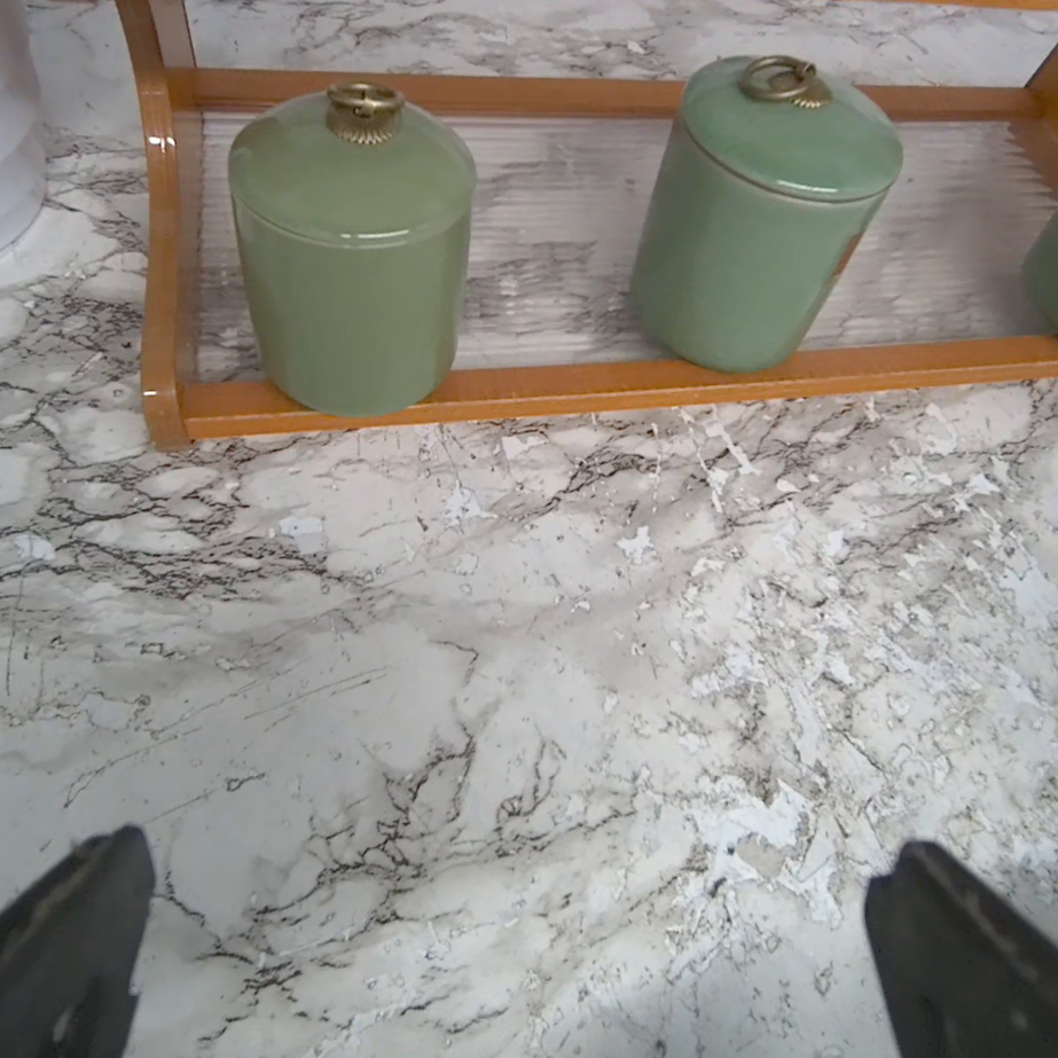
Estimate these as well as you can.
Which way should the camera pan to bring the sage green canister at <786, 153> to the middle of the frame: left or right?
right
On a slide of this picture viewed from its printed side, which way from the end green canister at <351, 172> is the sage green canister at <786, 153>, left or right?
right
